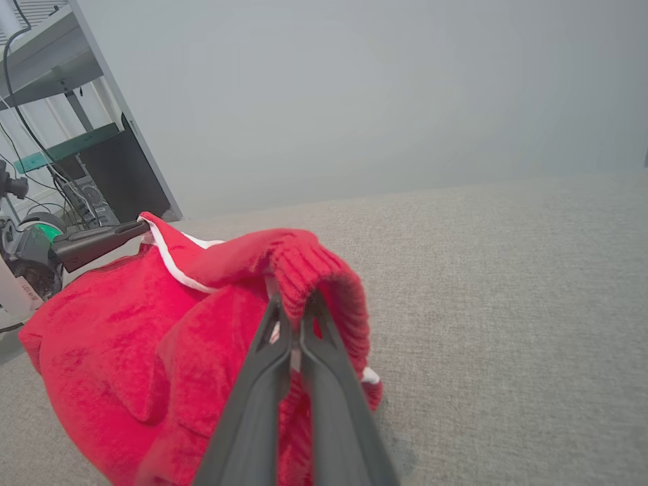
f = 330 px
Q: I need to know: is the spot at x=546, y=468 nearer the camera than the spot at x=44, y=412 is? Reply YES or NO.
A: YES
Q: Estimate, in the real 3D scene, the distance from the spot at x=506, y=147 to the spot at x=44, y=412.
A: 0.683 m
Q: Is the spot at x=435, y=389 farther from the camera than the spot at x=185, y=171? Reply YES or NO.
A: NO
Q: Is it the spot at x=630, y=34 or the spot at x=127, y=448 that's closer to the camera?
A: the spot at x=127, y=448
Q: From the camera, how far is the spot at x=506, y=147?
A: 0.590 m
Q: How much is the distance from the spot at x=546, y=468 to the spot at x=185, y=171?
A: 0.835 m
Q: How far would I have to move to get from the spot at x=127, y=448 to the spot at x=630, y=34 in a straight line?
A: 0.715 m
